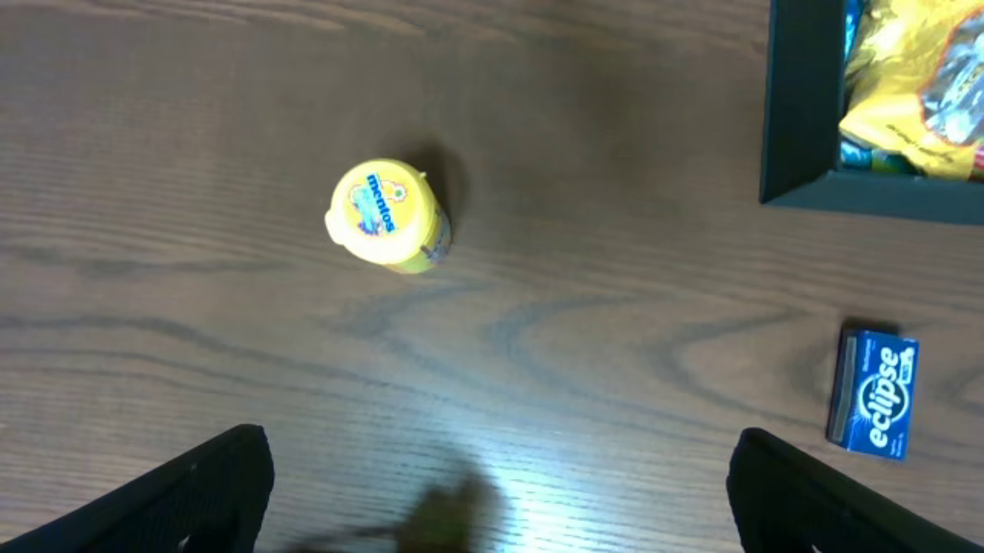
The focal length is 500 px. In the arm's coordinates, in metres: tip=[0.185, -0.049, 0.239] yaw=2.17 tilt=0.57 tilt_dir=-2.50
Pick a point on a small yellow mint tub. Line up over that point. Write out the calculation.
Small yellow mint tub: at (388, 223)
Spot straight below the gripper: (501, 366)
Offset right in the picture: about -0.059 m
Offset up in the picture: about 0.078 m
Picture right, in the arm's axes = (cos(yaw), sin(yaw)) = (cos(2.17), sin(2.17)) = (-0.564, 0.826)
Picture up, in the arm's axes = (-sin(yaw), cos(yaw)) = (-0.826, -0.564)
Move = offset right * picture right + offset up * picture up = -0.059 * (-0.564, 0.826) + 0.078 * (-0.826, -0.564) = (-0.031, -0.093) m
Target = tip + move = (0.185, -0.049) + (-0.031, -0.093) = (0.154, -0.142) m
Distance to move = sqrt((-0.031)^2 + (-0.093)^2) = 0.098 m
Already lined up (within 0.02 m)? 0.098 >= 0.02, so no
